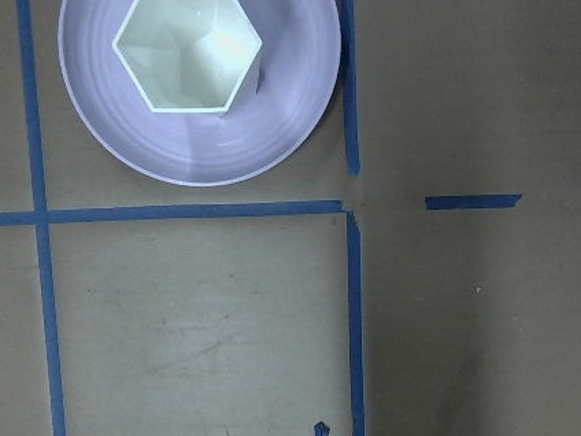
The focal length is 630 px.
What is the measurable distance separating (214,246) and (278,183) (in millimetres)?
70

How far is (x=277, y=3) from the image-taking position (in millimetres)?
474

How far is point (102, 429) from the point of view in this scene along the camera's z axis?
51.0 centimetres

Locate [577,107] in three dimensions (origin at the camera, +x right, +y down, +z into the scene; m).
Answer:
(0.216, -0.083, 0.471)

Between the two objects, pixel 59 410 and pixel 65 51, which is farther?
pixel 59 410

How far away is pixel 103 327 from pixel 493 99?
34.8 centimetres

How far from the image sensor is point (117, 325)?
50.3 cm

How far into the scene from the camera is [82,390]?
508mm

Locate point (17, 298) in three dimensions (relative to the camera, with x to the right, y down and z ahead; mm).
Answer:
(-213, 63, 505)

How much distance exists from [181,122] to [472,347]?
283 millimetres

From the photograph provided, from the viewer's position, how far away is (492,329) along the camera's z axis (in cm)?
48.7

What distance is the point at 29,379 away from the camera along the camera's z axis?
20.07 inches

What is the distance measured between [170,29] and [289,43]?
0.290ft

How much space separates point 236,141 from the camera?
0.481 m

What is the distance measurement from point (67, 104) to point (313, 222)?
0.670 feet

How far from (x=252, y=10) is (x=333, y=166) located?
5.04 inches

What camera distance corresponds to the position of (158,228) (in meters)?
0.496

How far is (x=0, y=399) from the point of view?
0.512 meters

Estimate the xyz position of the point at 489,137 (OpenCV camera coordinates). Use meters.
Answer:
(0.151, -0.061, 0.476)

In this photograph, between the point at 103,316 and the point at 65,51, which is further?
the point at 103,316

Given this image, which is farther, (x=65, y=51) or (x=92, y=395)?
(x=92, y=395)
